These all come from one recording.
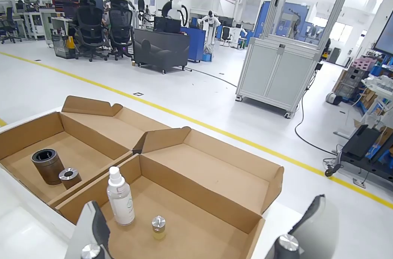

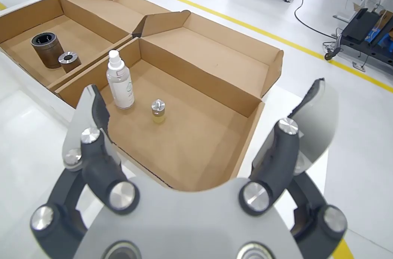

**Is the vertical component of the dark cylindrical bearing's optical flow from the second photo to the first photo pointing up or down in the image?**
down

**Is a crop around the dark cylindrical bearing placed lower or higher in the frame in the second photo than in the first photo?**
higher

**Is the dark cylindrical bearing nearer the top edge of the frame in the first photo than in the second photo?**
no

